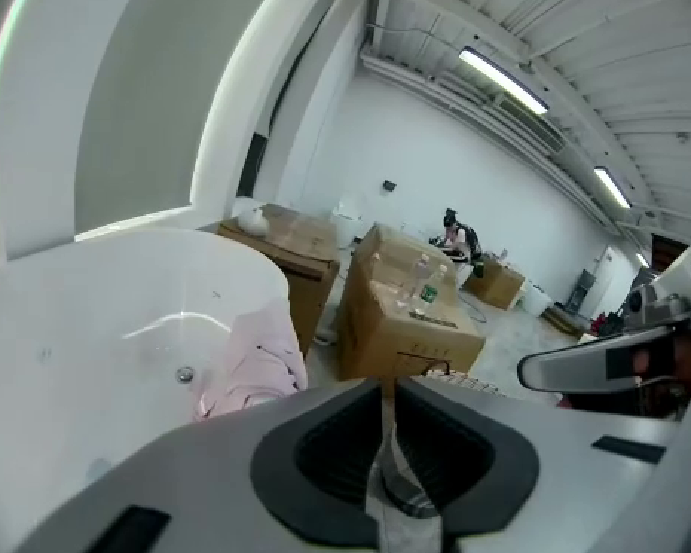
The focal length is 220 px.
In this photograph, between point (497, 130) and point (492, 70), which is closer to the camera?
point (492, 70)

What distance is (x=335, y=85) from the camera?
2051 millimetres

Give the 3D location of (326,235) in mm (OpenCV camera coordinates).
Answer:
(-106, -217, 1198)

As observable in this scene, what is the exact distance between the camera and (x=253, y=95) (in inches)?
37.00

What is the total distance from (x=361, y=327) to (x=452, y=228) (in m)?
2.340

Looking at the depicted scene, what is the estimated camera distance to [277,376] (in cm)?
31.7

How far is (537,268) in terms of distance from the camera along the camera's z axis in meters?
3.440

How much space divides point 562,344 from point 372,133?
4.333 metres

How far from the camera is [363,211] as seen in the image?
3.304 meters

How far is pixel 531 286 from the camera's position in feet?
11.086

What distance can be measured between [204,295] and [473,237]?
3009 millimetres

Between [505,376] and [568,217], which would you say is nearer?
[505,376]

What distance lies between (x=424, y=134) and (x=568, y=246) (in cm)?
379.6

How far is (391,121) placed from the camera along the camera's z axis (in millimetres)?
2841

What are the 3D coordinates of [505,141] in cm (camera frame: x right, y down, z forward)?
(250.3, -221.1, 268.4)

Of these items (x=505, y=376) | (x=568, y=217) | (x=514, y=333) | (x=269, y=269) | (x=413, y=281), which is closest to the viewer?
(x=269, y=269)

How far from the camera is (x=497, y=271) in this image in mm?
2825

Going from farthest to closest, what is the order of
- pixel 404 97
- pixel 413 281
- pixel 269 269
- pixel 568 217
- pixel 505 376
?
pixel 568 217, pixel 404 97, pixel 505 376, pixel 413 281, pixel 269 269

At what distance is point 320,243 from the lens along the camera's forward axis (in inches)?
41.26

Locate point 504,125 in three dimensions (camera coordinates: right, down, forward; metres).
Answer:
(2.210, -2.224, 2.338)

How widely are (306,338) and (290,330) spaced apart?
55.7 cm

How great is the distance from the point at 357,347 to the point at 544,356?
85.4 cm
